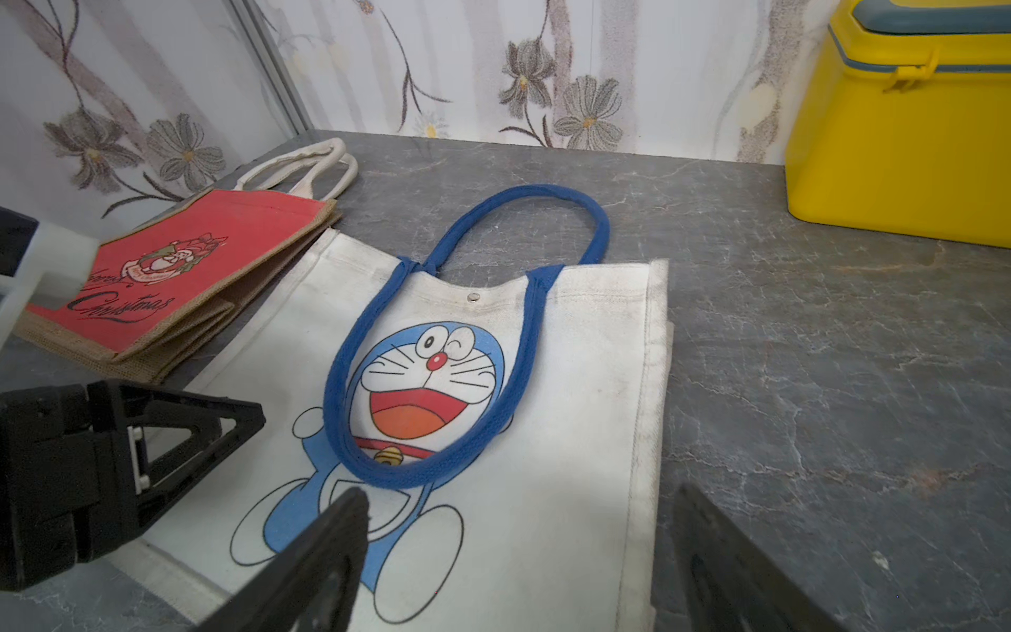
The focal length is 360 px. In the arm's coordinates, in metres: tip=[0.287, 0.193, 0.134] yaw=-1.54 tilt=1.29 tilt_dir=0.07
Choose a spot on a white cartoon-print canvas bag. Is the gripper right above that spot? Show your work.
White cartoon-print canvas bag: at (479, 402)
Going straight down, the gripper lands at: (548, 608)
Gap right in the picture ≈ -0.041 m
Gap up in the picture ≈ 0.104 m
Picture right, in the arm's axes = (cos(yaw), sin(yaw)) = (cos(-1.54), sin(-1.54)) = (0.031, -1.000)
Picture up, in the arm's axes = (-sin(yaw), cos(yaw)) = (1.000, 0.031)
Move = gap right * picture right + gap up * picture up = -0.041 * (0.031, -1.000) + 0.104 * (1.000, 0.031) = (0.103, 0.044) m
New position = tip + move = (0.287, 0.193) + (0.103, 0.044) = (0.390, 0.237) m
Length of the move = sqrt(0.103^2 + 0.044^2) = 0.112 m
Lined up (within 0.02 m)? 0.112 >= 0.02, so no
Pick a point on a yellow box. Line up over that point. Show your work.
Yellow box: at (900, 139)
Going straight down, the gripper lands at: (548, 608)
Gap right in the picture ≈ 0.301 m
Gap up in the picture ≈ 0.258 m
Picture right, in the arm's axes = (cos(yaw), sin(yaw)) = (cos(-1.54), sin(-1.54)) = (0.031, -1.000)
Picture up, in the arm's axes = (-sin(yaw), cos(yaw)) = (1.000, 0.031)
Move = gap right * picture right + gap up * picture up = 0.301 * (0.031, -1.000) + 0.258 * (1.000, 0.031) = (0.267, -0.293) m
New position = tip + move = (0.287, 0.193) + (0.267, -0.293) = (0.554, -0.100) m
Length of the move = sqrt(0.267^2 + (-0.293)^2) = 0.396 m
Lined up before the move (within 0.02 m)? 0.396 >= 0.02, so no
